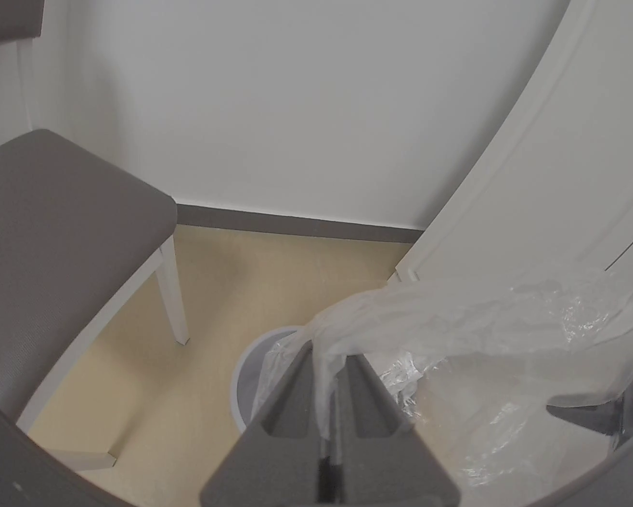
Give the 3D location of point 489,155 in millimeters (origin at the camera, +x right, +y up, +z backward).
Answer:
(437, 232, -509)

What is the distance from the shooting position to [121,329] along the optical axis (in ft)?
1.720

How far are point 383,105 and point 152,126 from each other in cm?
62.4

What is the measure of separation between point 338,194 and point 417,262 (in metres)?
0.345

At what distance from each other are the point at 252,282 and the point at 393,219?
0.600m

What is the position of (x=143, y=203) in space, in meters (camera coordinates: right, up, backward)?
(-0.210, 0.054, -0.262)

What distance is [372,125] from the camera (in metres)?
0.639

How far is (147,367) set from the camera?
19.78 inches

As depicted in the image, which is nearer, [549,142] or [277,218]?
[549,142]

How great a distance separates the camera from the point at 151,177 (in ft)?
2.073

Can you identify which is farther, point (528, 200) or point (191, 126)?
point (191, 126)

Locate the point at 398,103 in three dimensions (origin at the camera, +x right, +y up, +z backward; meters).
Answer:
(0.231, 0.413, -0.592)

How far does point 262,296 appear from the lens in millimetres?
736

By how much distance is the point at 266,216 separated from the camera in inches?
33.05

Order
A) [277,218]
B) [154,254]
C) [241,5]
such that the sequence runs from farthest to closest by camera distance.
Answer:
[277,218]
[241,5]
[154,254]

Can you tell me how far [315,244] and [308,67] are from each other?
609 millimetres

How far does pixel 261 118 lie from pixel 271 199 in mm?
278

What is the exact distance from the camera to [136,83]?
1.393 feet

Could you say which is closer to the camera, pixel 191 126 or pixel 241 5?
pixel 241 5

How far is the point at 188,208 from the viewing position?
74.7 centimetres

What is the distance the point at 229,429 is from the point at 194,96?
0.769 metres

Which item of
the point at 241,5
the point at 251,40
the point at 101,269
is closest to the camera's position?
the point at 101,269

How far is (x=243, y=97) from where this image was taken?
0.515 meters
